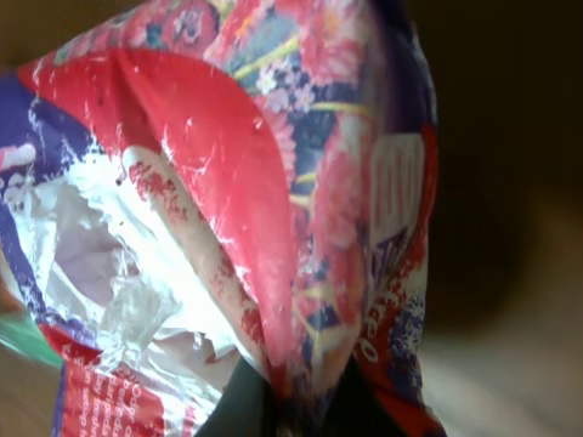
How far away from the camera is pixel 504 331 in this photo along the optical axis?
0.135m

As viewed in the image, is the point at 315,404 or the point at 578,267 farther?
the point at 578,267

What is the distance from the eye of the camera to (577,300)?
4.86 inches

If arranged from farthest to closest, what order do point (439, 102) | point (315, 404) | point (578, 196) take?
1. point (439, 102)
2. point (578, 196)
3. point (315, 404)

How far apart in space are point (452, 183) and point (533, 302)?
0.047 meters

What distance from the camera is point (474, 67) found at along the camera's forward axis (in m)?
0.136

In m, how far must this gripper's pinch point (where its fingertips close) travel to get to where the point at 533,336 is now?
0.089

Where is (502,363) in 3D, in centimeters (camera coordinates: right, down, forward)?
(7.3, 5.0, 13.6)

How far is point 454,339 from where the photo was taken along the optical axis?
0.472ft

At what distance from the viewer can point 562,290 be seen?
0.126 m

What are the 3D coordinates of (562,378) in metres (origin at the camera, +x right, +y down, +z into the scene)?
(0.087, 0.051, 0.127)

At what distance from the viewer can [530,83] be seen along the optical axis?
12.7 cm

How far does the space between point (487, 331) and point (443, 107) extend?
8.1cm

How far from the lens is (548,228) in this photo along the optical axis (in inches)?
4.99

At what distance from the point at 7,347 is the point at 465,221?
39.4 cm

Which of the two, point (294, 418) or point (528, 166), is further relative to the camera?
point (528, 166)

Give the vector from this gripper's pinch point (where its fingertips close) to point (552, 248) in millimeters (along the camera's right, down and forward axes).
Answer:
(85, -25, 32)

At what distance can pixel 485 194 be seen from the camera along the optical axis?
136mm

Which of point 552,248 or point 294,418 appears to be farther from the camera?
point 552,248

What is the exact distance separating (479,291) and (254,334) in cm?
9.7

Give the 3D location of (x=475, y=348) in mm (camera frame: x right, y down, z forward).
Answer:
(65, 46, 140)

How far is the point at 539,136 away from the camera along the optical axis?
127 millimetres

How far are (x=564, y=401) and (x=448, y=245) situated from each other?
0.197 ft

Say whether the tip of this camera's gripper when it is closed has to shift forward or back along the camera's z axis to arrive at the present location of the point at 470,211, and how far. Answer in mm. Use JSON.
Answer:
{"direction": "forward", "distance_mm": 44}

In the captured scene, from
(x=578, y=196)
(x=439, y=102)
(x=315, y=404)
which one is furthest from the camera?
(x=439, y=102)

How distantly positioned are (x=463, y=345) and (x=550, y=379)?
0.027 metres
